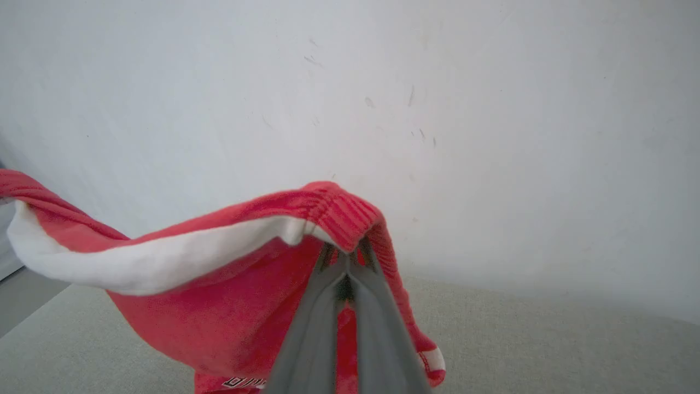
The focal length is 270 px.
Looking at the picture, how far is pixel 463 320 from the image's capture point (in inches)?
13.91

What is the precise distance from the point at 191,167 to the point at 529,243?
28.16 inches

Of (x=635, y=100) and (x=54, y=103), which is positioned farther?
(x=54, y=103)

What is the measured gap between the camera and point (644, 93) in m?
0.28

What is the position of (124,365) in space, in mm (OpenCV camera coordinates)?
(-288, 221, 336)

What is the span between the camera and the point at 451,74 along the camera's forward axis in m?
0.34

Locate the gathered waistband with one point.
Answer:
(333, 210)

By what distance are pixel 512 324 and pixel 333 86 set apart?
1.352 feet

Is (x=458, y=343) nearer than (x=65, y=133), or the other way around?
(x=458, y=343)

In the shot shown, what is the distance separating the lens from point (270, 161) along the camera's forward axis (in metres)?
0.54

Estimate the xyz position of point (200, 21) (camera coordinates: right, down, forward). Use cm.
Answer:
(-23.6, -28.3, 43.0)

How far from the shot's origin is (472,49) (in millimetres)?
320

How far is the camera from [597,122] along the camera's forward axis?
1.022ft

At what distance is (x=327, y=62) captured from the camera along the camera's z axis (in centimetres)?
39.2

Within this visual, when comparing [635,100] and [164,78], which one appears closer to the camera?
[635,100]

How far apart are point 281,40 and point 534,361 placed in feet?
1.74

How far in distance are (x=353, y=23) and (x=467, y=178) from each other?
0.890 feet

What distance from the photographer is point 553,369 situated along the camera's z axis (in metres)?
0.29
